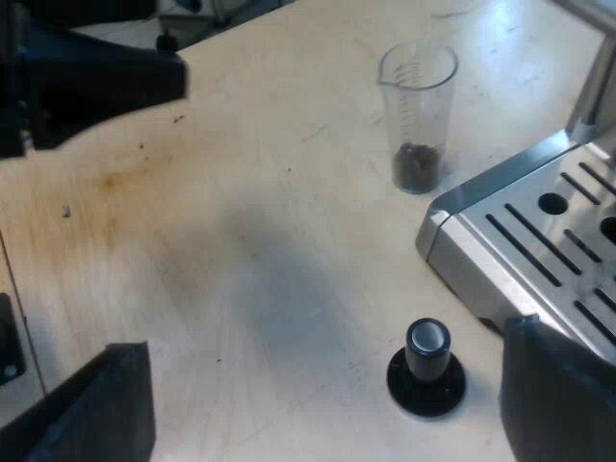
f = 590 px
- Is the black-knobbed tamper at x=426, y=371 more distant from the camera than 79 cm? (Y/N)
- N
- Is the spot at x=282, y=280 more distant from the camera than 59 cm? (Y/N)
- N
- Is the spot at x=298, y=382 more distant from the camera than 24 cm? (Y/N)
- Y
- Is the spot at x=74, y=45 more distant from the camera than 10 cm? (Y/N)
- Y
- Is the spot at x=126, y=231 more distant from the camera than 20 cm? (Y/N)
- Y
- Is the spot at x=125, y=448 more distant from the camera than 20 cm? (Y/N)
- N
